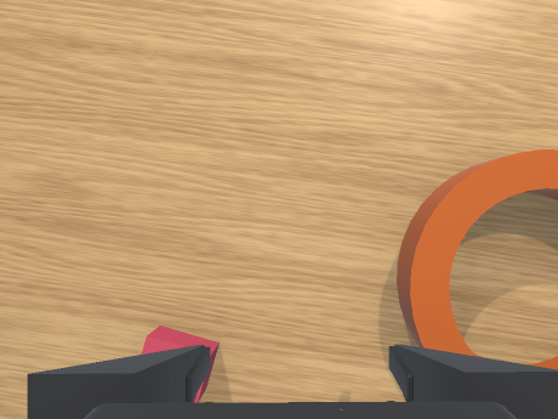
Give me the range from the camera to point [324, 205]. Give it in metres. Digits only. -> 0.177
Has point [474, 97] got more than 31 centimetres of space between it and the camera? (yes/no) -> no
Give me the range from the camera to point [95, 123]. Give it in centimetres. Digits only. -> 18.5
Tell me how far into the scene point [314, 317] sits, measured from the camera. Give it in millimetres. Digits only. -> 177
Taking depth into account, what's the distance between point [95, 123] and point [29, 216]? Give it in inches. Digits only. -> 2.0
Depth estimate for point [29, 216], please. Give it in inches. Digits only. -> 7.4
